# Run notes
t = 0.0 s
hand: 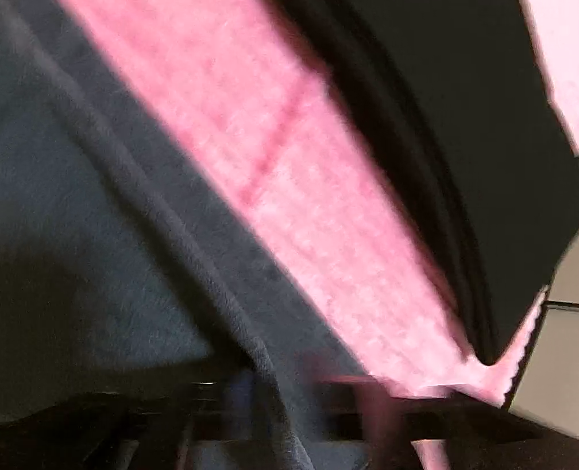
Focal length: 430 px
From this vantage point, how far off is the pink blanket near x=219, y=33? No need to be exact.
I'd estimate 17 centimeters.

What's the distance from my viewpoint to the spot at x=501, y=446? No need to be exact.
Estimated at 6 centimeters.

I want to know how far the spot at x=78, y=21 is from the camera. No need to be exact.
Roughly 13 centimeters from the viewpoint.

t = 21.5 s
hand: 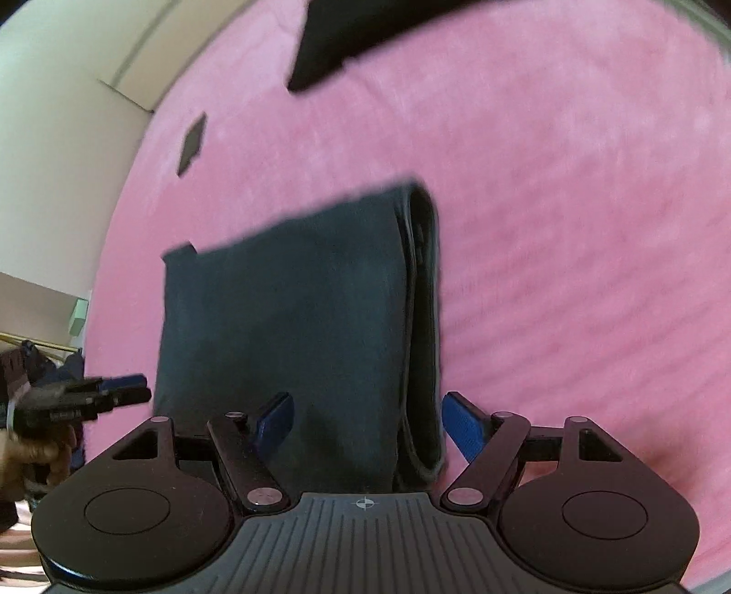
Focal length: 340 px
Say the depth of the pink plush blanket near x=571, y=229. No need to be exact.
Its depth is about 16 centimeters.

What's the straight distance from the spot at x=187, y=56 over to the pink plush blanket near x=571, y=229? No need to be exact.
Roughly 184 centimeters in a straight line.

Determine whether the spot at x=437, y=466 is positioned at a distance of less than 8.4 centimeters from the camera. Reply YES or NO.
NO

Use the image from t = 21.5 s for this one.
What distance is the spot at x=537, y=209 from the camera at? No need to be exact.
Depth: 17 centimeters.

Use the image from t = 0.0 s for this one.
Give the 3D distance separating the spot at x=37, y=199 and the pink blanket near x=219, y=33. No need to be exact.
It comes to 10 centimeters.

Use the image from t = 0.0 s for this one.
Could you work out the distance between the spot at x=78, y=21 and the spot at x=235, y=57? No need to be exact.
I get 7 centimeters.

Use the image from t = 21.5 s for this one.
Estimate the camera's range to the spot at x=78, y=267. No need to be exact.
Estimated at 91 centimeters.

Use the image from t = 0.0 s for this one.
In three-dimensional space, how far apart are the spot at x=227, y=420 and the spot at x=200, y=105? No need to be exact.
12 centimeters

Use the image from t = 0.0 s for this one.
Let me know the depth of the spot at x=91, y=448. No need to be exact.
Its depth is about 6 centimeters.

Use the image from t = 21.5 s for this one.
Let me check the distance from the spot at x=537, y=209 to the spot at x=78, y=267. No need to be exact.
139 centimeters

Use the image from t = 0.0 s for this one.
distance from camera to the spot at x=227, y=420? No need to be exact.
I'd estimate 9 centimeters.

